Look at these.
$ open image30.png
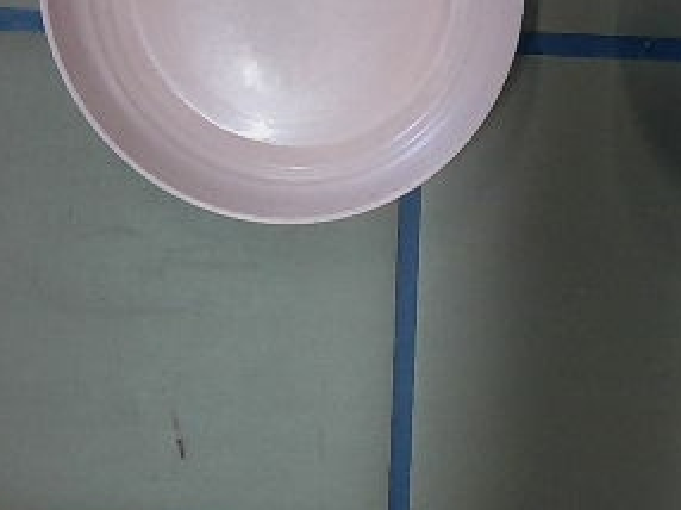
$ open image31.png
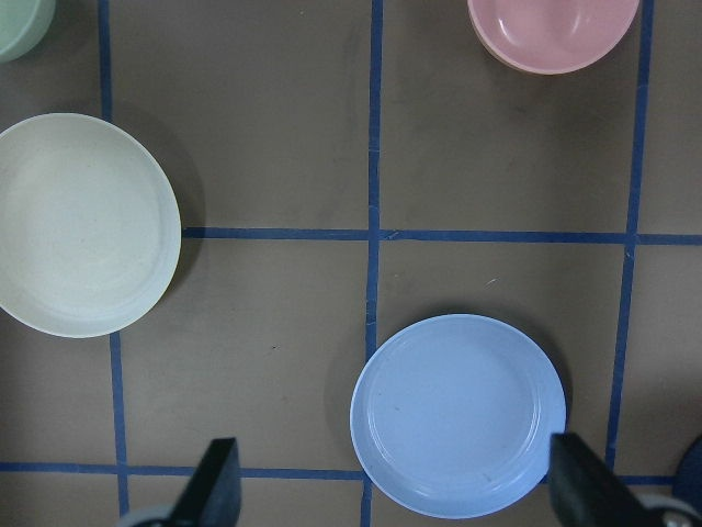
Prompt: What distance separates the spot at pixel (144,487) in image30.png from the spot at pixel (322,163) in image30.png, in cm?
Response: Around 17.9 centimetres.

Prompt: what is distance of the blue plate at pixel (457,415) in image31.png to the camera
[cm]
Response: Depth: 49.4 centimetres.

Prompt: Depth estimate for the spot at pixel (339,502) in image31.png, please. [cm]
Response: 51.1 centimetres or so.

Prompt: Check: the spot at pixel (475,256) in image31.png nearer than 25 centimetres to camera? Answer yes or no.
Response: No

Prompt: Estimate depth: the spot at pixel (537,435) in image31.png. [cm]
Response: The camera is 48.8 centimetres from the spot at pixel (537,435) in image31.png.

